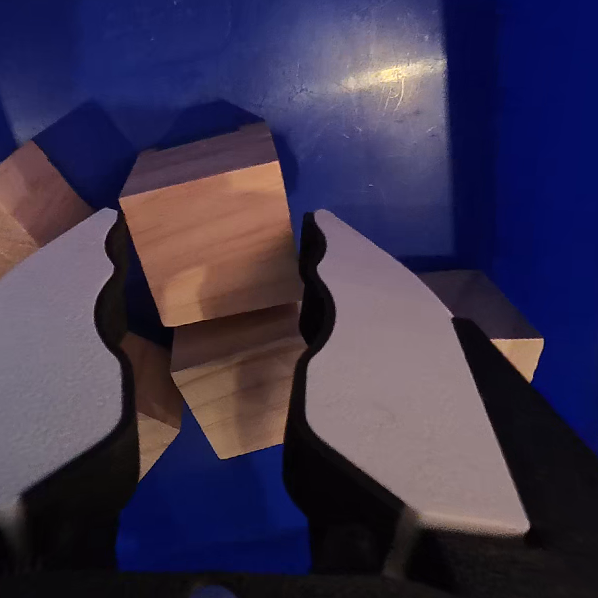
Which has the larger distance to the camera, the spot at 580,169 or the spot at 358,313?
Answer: The spot at 580,169
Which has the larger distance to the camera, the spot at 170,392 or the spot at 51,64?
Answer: The spot at 170,392
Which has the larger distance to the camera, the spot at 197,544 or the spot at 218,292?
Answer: The spot at 197,544
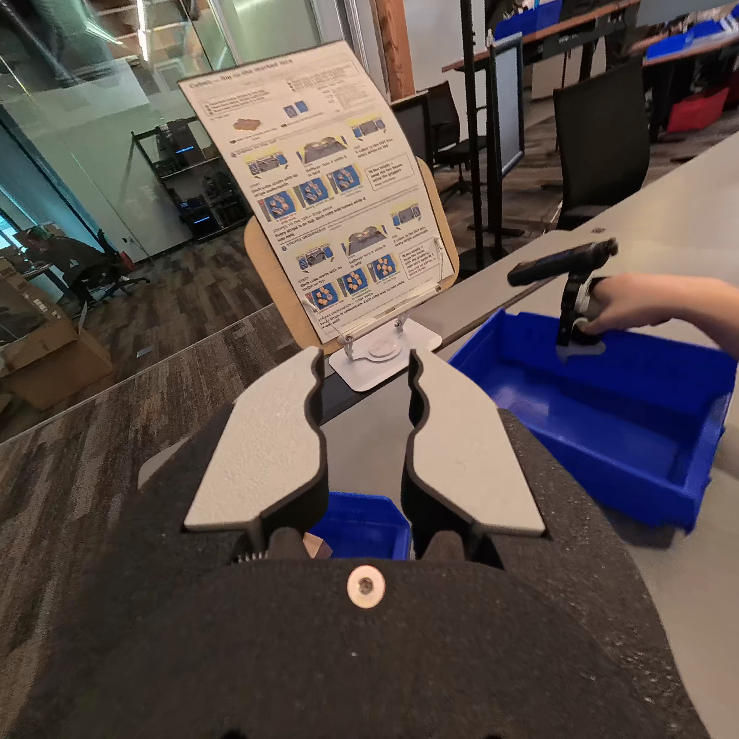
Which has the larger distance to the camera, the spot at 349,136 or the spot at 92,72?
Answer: The spot at 92,72
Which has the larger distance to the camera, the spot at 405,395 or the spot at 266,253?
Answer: The spot at 405,395
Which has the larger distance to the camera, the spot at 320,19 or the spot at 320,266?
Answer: The spot at 320,19
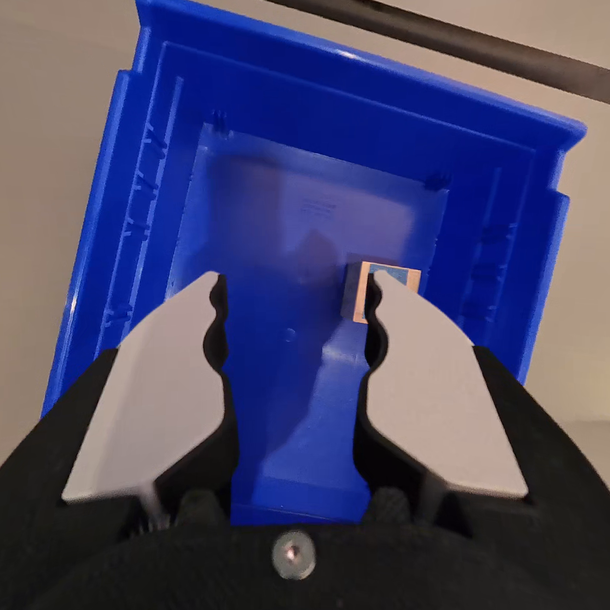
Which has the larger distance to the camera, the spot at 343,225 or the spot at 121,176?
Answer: The spot at 343,225
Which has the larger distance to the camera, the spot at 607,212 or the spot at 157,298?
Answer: The spot at 607,212
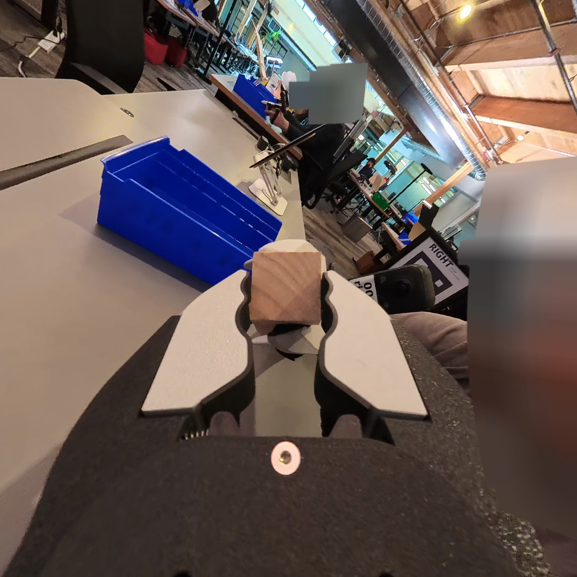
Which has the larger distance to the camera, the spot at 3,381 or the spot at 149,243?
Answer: The spot at 149,243
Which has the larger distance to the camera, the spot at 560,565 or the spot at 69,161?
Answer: The spot at 69,161
